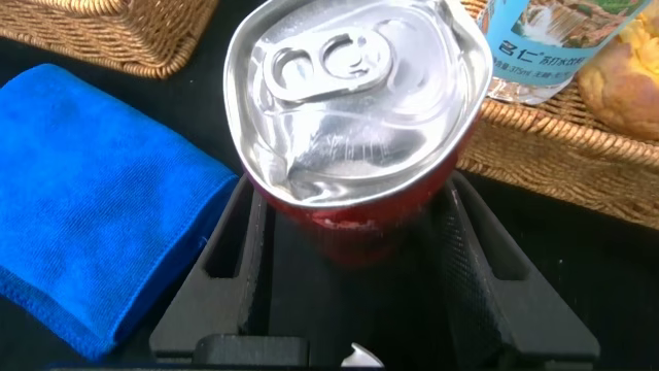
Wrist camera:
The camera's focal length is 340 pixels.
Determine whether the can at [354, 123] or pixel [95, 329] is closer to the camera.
the can at [354, 123]
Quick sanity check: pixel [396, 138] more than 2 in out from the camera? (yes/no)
yes
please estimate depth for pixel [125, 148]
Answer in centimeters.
19.7 cm
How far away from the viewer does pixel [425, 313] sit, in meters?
0.186 m
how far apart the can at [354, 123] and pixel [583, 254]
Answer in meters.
0.180 m
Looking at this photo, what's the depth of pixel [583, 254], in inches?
7.4 in
